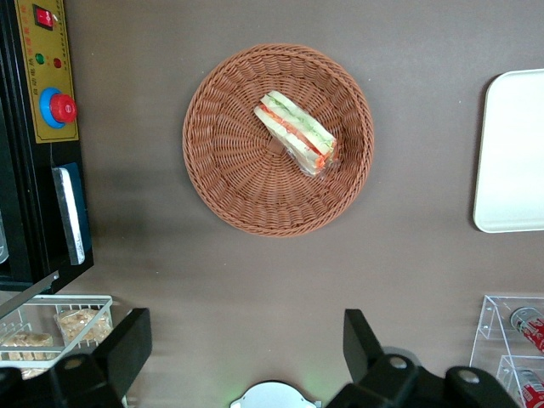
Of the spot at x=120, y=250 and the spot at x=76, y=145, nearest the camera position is the spot at x=76, y=145.
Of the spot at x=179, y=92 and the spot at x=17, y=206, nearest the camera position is the spot at x=17, y=206.
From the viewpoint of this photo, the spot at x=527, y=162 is 54 cm away.
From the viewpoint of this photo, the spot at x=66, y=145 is 51 cm away.
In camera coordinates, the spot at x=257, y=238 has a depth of 61 cm.
